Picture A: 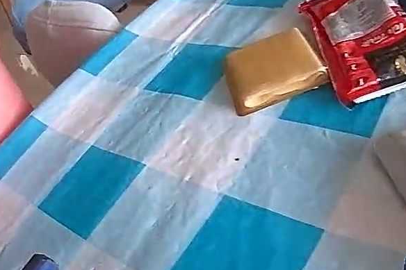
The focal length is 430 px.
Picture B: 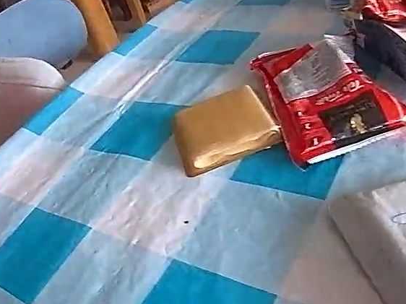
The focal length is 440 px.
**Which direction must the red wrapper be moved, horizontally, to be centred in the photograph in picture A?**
Left

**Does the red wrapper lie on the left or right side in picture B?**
Right

